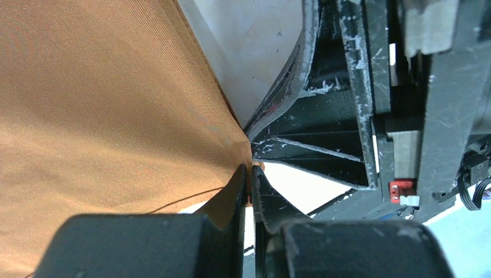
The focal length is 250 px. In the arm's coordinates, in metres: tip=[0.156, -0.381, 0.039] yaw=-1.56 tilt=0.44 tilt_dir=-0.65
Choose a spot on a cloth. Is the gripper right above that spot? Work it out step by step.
Cloth: at (125, 143)
Going straight down, the gripper lands at: (249, 171)
Offset right in the image ≈ -0.067 m
Offset up in the image ≈ 0.018 m
Image right, in the arm's axes = (cos(yaw), sin(yaw)) = (cos(-1.56), sin(-1.56)) = (0.011, -1.000)
Image up, in the arm's axes = (-sin(yaw), cos(yaw)) = (1.000, 0.011)
Move = offset right * image right + offset up * image up = -0.067 * (0.011, -1.000) + 0.018 * (1.000, 0.011) = (0.017, 0.067) m
New position = tip + move = (0.156, -0.381) + (0.017, 0.067) = (0.173, -0.314) m
Distance to move = sqrt(0.017^2 + 0.067^2) = 0.069 m
Lined up (within 0.02 m)? 0.069 >= 0.02, so no
